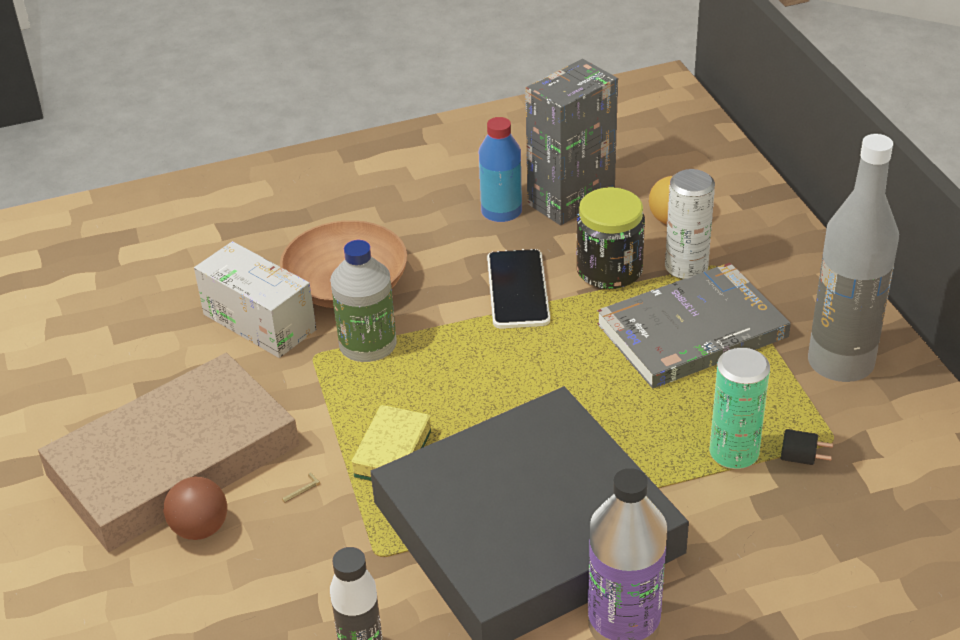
1. The box near (167, 448) is how far from the bottle near (363, 305), in metres? Answer in a sentence.
The actual distance between the bottle near (363, 305) and the box near (167, 448) is close to 0.27 m.
2. the depth at the bottle near (363, 305), in metres? Answer in a sentence.
From the viewpoint of this photo, the bottle near (363, 305) is 1.69 m away.
3. What's the distance to the spot at pixel (654, 405) from the camera position, in metres? Answer in a sentence.
The spot at pixel (654, 405) is at a depth of 1.67 m.
4. Estimate the distance that separates the spot at pixel (807, 138) and the ball near (195, 508). Report lengths in metres. Answer in a sentence.
From the spot at pixel (807, 138) to the ball near (195, 508) it is 0.95 m.
